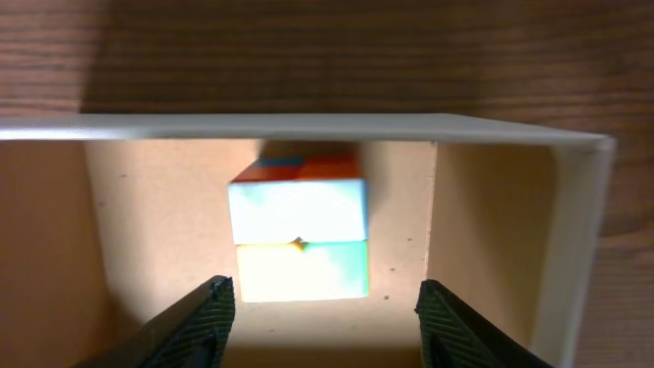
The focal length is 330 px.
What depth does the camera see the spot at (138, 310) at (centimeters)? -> Approx. 19.3 centimeters.
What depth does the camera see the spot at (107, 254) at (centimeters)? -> Approx. 18.3 centimeters.
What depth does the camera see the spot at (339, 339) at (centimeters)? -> Approx. 19.6 centimeters.
